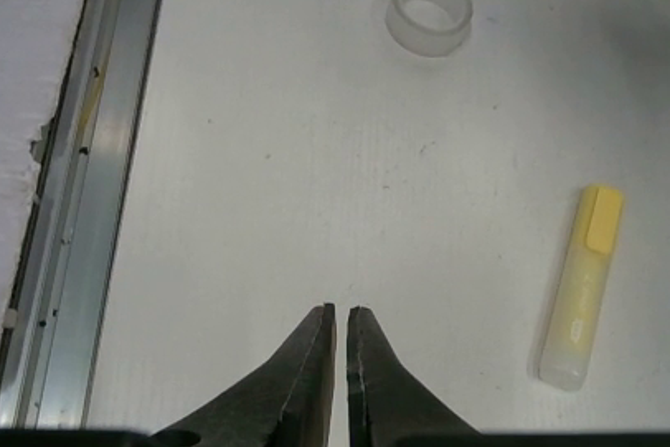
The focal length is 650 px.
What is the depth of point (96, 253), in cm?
31.8
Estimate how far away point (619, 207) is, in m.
0.352
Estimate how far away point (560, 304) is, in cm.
33.5
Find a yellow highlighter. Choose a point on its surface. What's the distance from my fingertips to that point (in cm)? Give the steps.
Where the fingertips would meet: at (341, 324), depth ≈ 14.9 cm
Yellow highlighter: at (593, 241), depth ≈ 34.2 cm
Ahead = object depth − fingertip depth = 34.2 − 14.9 = 19.3 cm
Right of the fingertips ≈ 12.5 cm
Down from the fingertips ≈ -2.2 cm
Distance = √(ahead² + right² + down²) = √(19.3² + 12.5² + (-2.2)²) = 23.1 cm
